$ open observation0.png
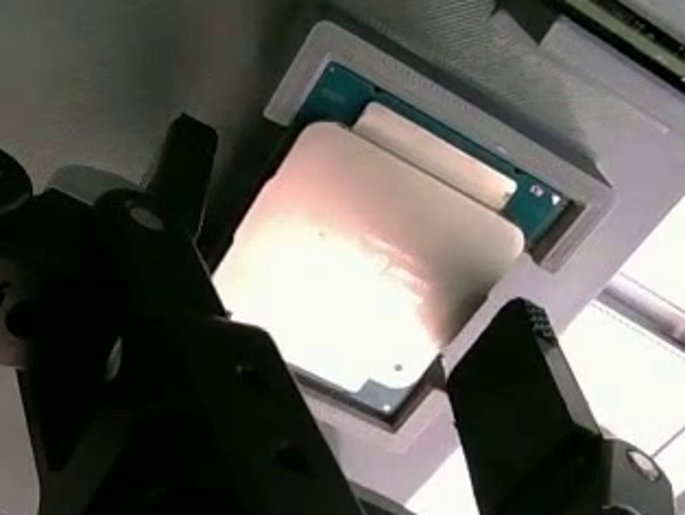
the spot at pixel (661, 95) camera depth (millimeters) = 125
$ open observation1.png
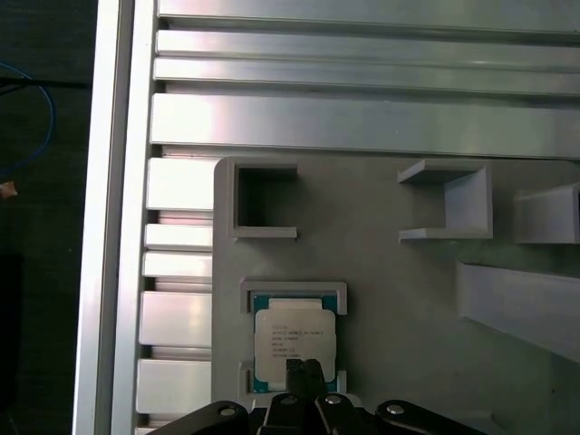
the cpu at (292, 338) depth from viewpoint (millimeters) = 188
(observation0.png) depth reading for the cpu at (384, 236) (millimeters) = 143
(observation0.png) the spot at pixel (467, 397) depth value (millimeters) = 151
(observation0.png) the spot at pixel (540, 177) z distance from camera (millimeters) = 144
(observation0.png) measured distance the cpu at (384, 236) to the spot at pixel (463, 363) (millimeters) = 30
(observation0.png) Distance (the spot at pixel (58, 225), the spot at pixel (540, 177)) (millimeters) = 77
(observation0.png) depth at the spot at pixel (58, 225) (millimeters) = 110
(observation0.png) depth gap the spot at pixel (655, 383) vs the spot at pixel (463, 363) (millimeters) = 33
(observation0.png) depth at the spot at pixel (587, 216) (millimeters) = 147
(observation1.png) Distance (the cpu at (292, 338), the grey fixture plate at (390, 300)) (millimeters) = 61
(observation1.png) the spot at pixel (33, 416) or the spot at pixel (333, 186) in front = spot at pixel (333, 186)
